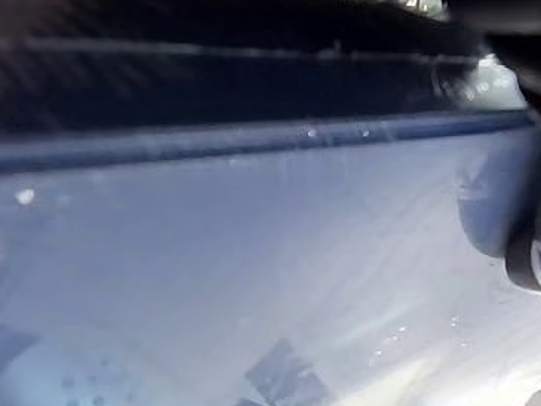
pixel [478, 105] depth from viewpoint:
6.9 centimeters
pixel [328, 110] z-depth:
6.1 centimeters
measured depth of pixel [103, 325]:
7.2 centimeters
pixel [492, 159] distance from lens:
7.2 centimeters
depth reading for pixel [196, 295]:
7.4 centimeters
